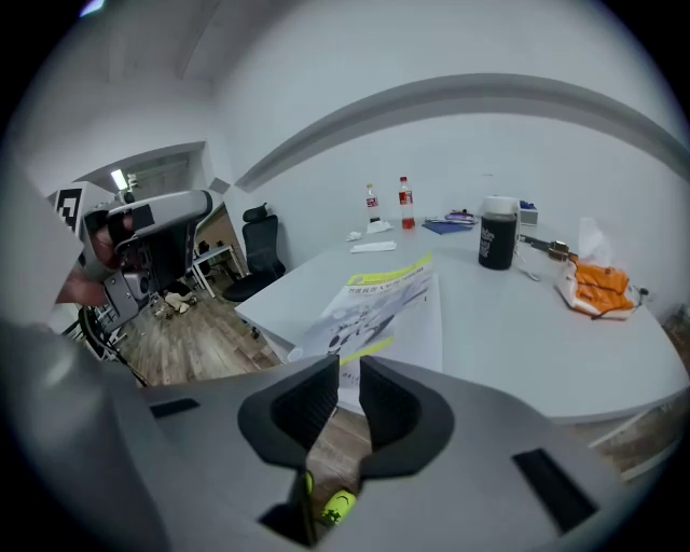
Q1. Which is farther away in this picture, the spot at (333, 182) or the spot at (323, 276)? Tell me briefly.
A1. Looks like the spot at (333, 182).

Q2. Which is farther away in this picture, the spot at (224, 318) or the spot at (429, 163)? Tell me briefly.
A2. Looks like the spot at (224, 318).

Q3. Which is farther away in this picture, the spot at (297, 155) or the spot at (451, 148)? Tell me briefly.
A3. Looks like the spot at (297, 155).

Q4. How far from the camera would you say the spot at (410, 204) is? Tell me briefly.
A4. 70.2 centimeters.

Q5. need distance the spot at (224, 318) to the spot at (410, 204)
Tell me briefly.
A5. Somewhere around 240.6 centimeters.

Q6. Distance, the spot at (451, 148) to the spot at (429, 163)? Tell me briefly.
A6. That's roughly 14.9 centimeters.

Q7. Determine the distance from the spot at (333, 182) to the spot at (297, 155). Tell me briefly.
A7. Roughly 44.9 centimeters in a straight line.

